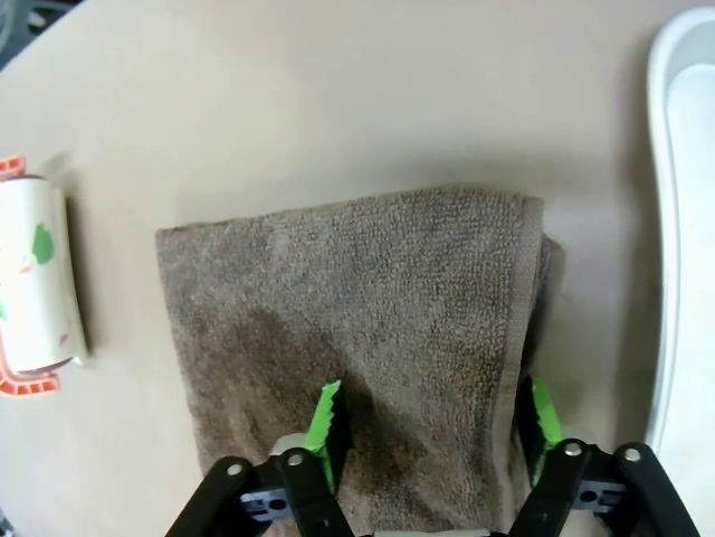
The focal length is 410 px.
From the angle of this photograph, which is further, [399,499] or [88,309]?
[88,309]

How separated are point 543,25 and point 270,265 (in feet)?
0.45

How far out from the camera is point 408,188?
0.477ft

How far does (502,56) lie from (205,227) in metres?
0.13

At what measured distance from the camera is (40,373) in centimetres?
17.2

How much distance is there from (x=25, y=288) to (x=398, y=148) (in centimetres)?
19.3

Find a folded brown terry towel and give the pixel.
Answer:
[358, 314]

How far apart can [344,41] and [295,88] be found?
2.8 centimetres

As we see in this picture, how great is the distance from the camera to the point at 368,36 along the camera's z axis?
0.14 metres

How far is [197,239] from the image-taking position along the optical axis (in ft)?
0.51

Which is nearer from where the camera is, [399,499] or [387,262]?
[387,262]

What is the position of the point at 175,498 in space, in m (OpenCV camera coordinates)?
(-0.109, 0.135, 0.211)

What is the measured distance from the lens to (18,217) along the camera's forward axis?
0.522ft

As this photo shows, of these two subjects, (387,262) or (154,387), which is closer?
(387,262)

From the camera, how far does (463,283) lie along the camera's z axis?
10.7 centimetres

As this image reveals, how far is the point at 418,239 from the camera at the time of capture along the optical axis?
4.43 inches

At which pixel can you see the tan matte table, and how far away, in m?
(336, 101), 0.148 m

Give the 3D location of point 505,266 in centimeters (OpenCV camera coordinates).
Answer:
(4.0, -0.3, 10.3)

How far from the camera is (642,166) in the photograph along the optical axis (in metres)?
0.12
